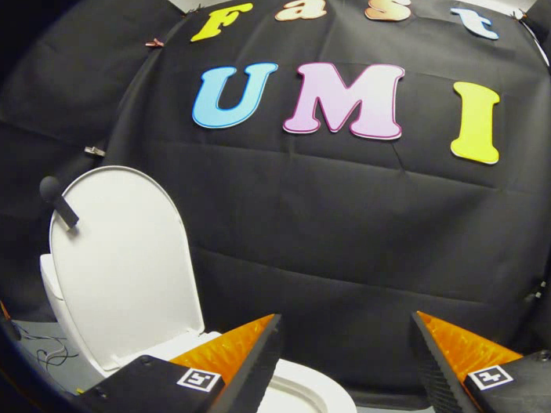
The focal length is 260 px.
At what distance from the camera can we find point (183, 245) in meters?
0.607

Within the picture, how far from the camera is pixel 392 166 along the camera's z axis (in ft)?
1.987

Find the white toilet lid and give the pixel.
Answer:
(127, 266)

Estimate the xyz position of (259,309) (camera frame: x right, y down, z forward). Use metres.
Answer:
(-0.066, 0.347, 0.711)

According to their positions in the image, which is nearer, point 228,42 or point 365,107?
point 365,107

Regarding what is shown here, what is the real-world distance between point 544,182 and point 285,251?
0.797 meters

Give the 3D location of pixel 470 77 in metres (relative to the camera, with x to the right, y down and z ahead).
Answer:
(0.565, -0.489, 0.532)

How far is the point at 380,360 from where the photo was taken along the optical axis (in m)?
0.565

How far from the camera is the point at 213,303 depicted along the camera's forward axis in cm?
77.4

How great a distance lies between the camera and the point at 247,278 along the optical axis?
2.401 ft

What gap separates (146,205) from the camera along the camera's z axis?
1.665ft

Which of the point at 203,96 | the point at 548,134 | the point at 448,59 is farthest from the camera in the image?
the point at 203,96

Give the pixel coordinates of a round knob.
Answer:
(56,199)

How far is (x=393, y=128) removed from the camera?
0.612 metres

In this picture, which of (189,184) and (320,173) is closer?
(320,173)

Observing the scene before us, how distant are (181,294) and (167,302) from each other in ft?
0.183

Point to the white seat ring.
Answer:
(319, 411)

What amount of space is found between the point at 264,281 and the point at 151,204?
1.292 ft

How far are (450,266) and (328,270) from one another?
0.324 meters

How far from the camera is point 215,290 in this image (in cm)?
77.3
